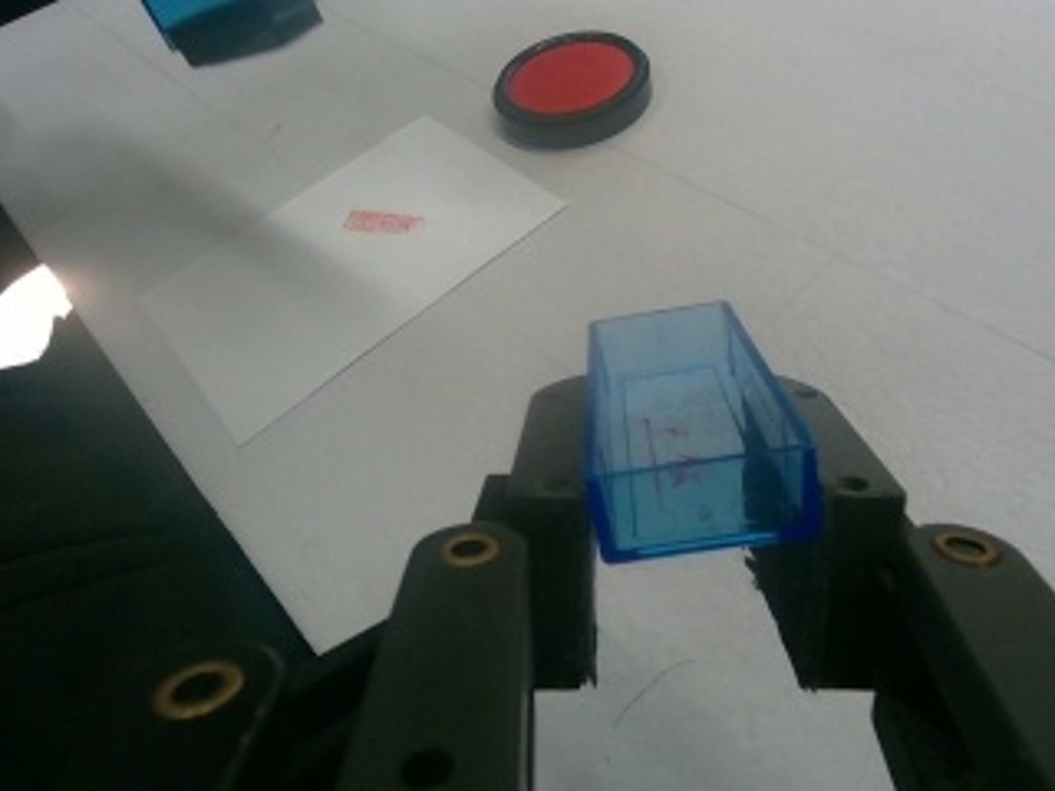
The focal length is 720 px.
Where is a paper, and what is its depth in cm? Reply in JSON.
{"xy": [314, 285], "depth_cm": 27.7}
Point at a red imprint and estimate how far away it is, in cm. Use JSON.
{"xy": [364, 222], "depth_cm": 29.3}
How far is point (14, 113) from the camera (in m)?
0.397
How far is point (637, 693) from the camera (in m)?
0.172
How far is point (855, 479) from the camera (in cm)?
7.8
